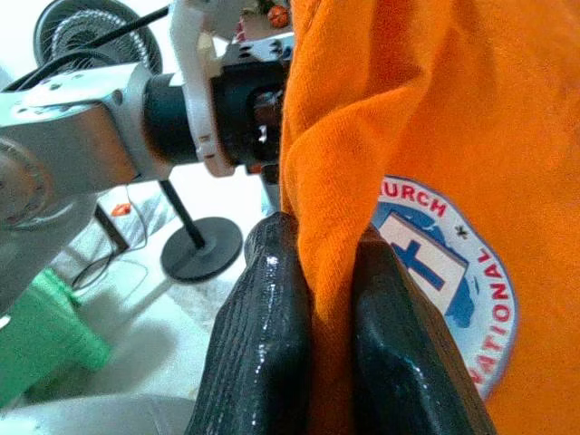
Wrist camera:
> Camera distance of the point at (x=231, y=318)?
The depth is 6.1 centimetres.
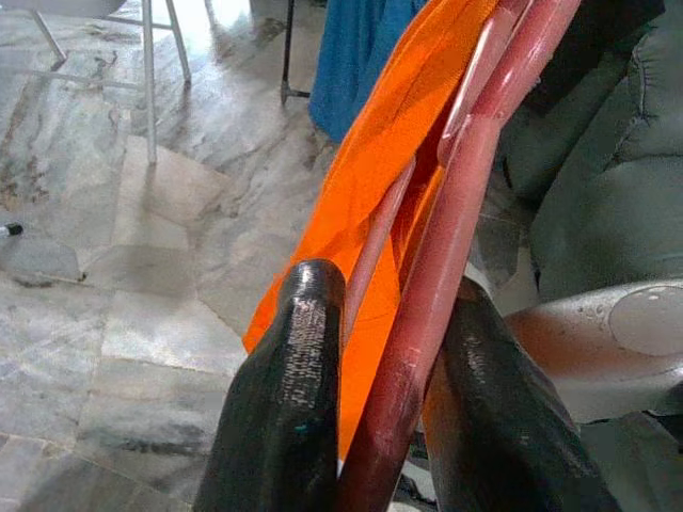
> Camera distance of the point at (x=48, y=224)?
The depth is 99.1 centimetres.
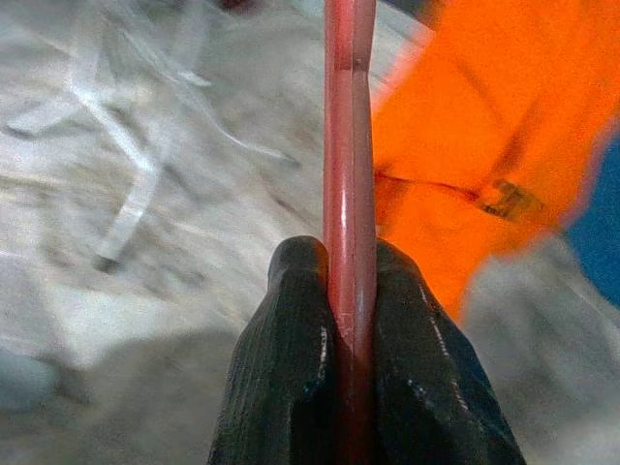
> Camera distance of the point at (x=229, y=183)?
The depth is 105.8 centimetres.
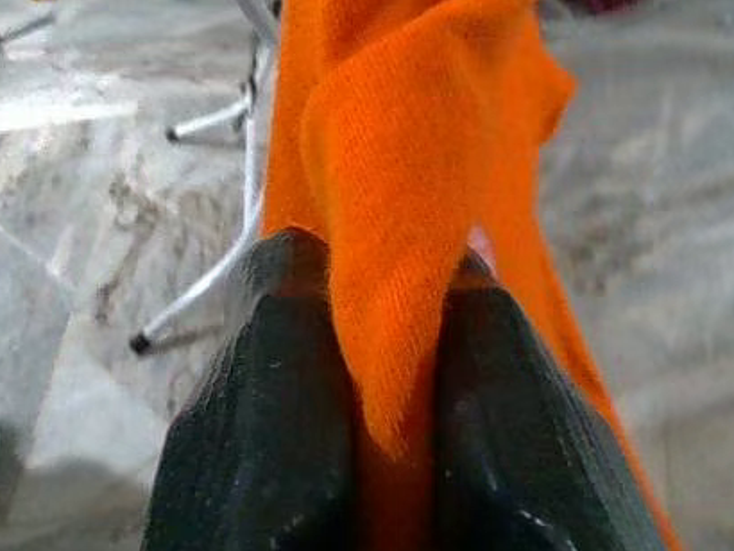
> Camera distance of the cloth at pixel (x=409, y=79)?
The depth is 6.9 centimetres.
